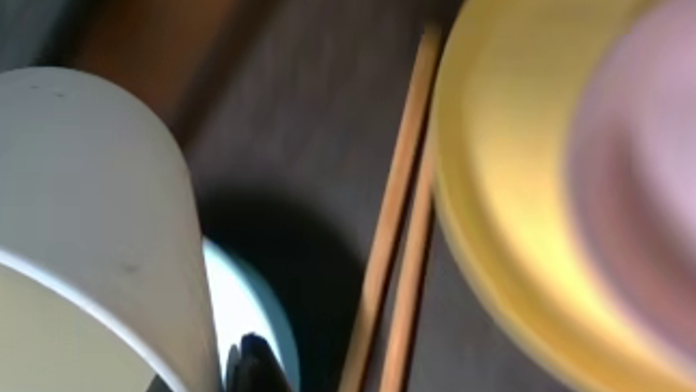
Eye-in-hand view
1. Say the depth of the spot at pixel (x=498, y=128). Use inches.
10.1
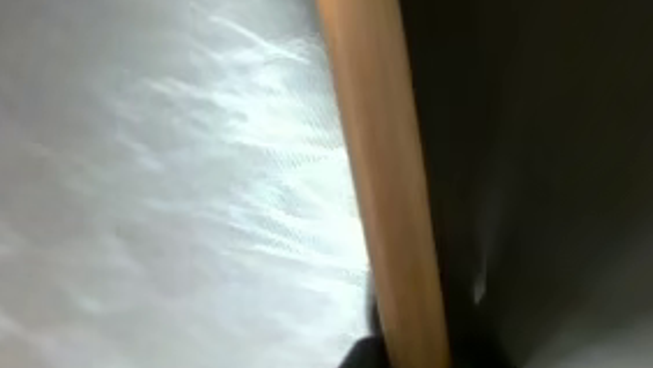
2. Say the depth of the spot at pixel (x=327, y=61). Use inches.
3.0
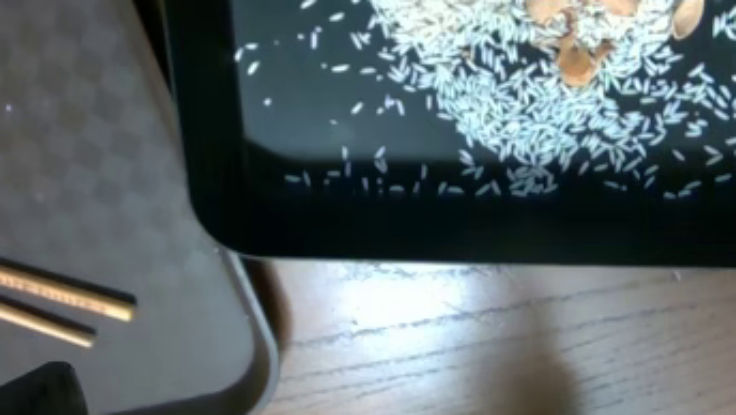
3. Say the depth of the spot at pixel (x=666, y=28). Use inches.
9.7
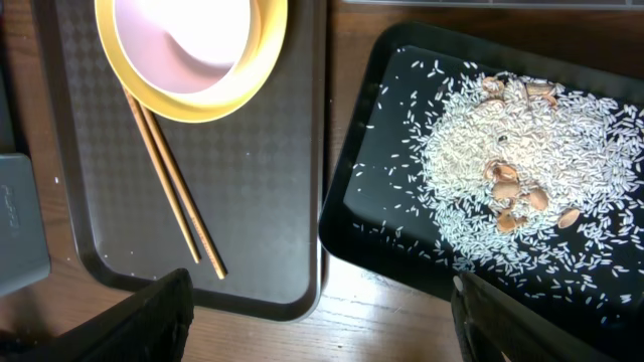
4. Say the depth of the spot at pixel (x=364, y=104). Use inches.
10.5
